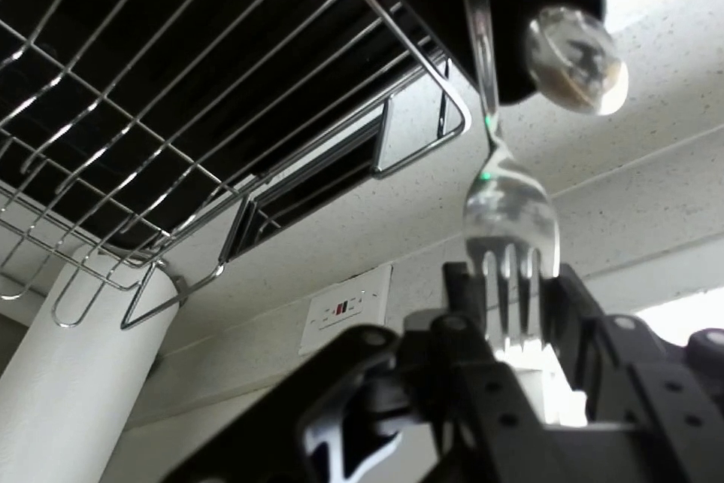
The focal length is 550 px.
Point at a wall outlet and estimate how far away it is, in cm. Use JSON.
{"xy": [347, 309], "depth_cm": 61.4}
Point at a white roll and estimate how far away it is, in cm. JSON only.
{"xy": [63, 388], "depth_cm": 55.0}
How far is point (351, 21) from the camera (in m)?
0.323
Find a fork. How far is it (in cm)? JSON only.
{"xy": [511, 208], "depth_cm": 16.4}
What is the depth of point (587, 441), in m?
0.091
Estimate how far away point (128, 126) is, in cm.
39.3
